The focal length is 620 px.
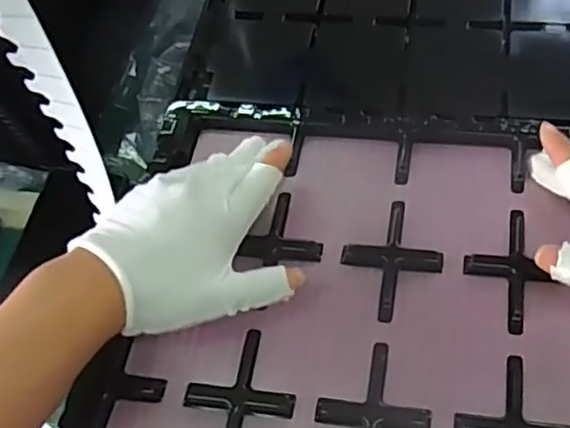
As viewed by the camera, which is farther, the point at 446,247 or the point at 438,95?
the point at 438,95

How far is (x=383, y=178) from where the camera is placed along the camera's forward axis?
0.44m

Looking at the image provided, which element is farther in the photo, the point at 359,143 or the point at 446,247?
the point at 359,143

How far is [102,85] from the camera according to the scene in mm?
688

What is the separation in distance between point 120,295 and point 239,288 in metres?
0.07

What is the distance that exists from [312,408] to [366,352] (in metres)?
0.05

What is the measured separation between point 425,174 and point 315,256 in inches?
3.93

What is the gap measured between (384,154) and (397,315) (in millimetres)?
126

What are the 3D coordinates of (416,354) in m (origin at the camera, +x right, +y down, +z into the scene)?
(0.082, 0.087, 0.368)

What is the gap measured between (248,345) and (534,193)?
0.22 meters

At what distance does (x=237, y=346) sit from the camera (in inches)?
15.51

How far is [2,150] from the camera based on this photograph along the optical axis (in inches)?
24.37

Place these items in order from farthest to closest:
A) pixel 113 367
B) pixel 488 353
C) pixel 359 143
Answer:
pixel 359 143
pixel 113 367
pixel 488 353

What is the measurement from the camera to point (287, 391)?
37.3 cm

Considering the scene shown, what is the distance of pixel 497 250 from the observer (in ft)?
1.28

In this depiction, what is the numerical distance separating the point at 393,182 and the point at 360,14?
0.20 metres

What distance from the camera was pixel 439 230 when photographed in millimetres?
409

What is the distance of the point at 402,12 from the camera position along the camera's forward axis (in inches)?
21.82

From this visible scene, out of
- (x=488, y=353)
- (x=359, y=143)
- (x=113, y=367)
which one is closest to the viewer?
(x=488, y=353)

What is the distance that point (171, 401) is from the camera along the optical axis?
38.5 centimetres

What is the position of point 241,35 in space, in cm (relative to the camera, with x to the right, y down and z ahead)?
(-3.5, -15.8, 57.6)

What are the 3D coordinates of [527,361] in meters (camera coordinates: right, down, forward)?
(0.147, 0.089, 0.353)

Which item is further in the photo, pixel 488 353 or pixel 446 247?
pixel 446 247
